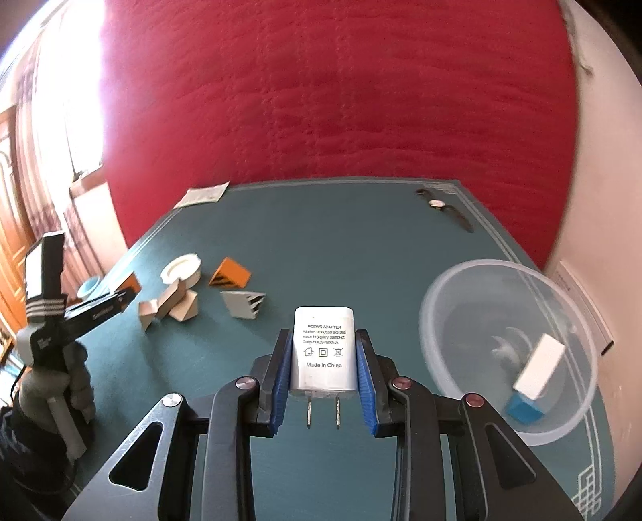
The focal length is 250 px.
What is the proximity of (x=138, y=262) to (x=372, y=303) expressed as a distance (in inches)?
17.16

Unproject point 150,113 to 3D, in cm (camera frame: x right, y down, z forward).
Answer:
(-53.9, -49.8, 52.1)

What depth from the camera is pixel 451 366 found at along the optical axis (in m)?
0.194

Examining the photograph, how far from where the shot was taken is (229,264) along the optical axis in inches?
12.39

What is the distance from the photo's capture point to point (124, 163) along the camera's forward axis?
24.36 inches

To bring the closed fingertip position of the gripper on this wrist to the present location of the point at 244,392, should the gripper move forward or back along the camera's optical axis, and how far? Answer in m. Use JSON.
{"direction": "back", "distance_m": 0.059}

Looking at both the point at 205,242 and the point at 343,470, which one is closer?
the point at 343,470

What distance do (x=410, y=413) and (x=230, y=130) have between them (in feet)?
2.325

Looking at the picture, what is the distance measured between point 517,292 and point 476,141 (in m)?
0.475

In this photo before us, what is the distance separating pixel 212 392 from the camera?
7.71 inches

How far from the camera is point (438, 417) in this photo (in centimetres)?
6.2

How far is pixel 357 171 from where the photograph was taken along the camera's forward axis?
1.971ft

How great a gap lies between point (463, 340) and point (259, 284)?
25.1 centimetres

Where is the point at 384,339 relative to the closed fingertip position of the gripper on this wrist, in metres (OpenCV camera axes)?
(0.061, 0.030, 0.102)

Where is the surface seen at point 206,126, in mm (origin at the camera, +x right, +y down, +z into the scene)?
(-322, -407, 553)

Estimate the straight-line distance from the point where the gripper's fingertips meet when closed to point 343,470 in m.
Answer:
0.111

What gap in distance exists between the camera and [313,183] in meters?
0.589

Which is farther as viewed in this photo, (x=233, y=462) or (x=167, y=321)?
(x=167, y=321)

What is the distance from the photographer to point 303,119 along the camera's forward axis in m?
0.537

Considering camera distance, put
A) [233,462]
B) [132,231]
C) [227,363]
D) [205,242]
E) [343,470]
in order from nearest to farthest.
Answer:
[233,462] → [343,470] → [227,363] → [205,242] → [132,231]

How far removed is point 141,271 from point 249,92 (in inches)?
19.70

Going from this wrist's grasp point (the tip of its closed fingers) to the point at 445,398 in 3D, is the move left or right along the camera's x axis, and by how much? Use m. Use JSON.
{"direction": "right", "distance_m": 0.042}

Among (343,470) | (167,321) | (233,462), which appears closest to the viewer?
(233,462)

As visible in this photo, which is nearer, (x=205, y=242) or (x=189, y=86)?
(x=205, y=242)

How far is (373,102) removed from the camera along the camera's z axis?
0.489 meters

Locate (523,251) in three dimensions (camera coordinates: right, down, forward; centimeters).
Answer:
(34.1, -3.3, 31.2)

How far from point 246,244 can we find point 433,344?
1.047 ft
